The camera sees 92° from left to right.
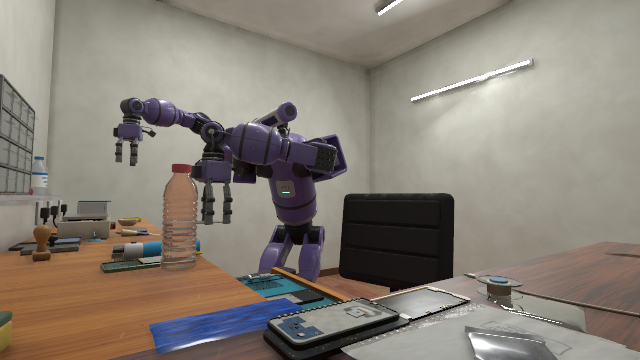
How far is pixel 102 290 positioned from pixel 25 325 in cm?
12.8

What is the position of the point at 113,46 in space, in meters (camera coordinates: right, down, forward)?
(-1.667, -1.078, 2.491)

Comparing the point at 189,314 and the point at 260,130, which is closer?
the point at 189,314

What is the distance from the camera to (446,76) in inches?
123.70

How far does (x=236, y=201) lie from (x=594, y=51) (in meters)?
3.079

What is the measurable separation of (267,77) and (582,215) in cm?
295.6

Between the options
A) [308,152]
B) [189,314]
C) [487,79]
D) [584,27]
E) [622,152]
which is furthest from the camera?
[487,79]

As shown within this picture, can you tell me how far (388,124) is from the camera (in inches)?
148.83

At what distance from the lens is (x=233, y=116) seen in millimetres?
3023

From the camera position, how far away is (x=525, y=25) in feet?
8.368

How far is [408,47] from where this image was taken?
348.6 cm

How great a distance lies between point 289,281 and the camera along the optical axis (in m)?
0.875

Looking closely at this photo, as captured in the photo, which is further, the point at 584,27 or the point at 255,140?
the point at 584,27

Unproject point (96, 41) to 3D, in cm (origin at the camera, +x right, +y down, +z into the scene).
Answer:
(-175.9, -109.0, 242.9)

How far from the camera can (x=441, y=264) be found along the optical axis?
1038mm

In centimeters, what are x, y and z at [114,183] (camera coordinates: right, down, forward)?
(-163.4, 2.8, 245.4)

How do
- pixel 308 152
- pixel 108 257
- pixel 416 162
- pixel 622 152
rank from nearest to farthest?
pixel 108 257
pixel 308 152
pixel 622 152
pixel 416 162

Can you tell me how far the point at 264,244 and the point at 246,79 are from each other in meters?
1.682

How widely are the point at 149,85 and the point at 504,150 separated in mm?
3084

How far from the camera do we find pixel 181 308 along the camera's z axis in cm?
39.4

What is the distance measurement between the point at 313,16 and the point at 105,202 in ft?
7.784

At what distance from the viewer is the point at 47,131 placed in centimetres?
222.9

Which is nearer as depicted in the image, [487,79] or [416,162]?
[487,79]
